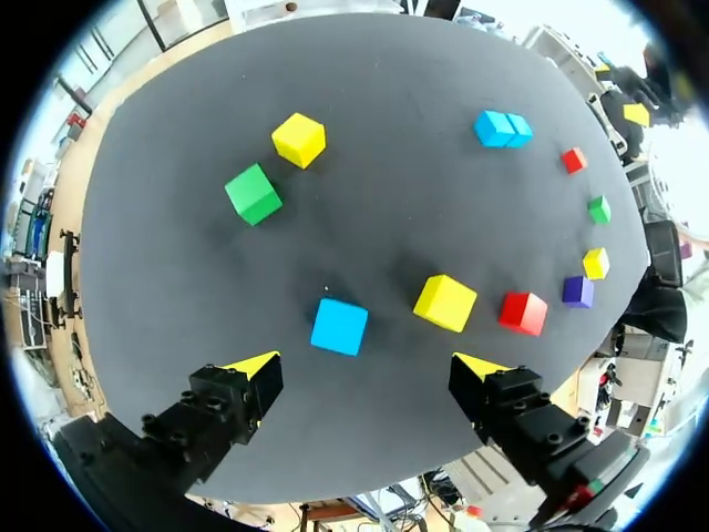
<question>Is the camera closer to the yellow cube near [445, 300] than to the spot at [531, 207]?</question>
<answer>yes</answer>
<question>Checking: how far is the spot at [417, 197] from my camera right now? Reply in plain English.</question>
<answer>The photo places the spot at [417, 197] at a depth of 18.5 centimetres.</answer>
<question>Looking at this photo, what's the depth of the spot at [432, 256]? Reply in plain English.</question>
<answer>From where the picture was taken, the spot at [432, 256] is about 18.0 centimetres away.</answer>
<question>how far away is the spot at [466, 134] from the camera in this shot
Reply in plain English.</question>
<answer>Measured from the camera, the spot at [466, 134] is 20.3 centimetres away.</answer>
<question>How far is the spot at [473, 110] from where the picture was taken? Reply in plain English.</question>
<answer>The camera sees the spot at [473, 110] at a depth of 21.1 centimetres.</answer>
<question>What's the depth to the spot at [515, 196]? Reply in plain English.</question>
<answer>Relative to the camera, the spot at [515, 196] sits at a depth of 20.0 centimetres.</answer>
